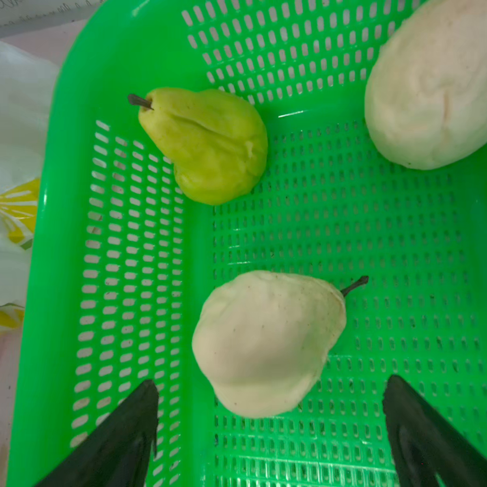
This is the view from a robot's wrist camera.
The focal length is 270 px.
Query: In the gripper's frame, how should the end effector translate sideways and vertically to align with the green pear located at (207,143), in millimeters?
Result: You'd move 36 millimeters left and 64 millimeters up.
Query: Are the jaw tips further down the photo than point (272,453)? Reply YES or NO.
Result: NO.
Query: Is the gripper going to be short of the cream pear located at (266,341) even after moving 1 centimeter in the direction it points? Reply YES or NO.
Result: YES
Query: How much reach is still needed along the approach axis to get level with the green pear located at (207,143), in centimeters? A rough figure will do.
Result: Something like 10 centimeters.
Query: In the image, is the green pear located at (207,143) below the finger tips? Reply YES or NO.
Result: NO.
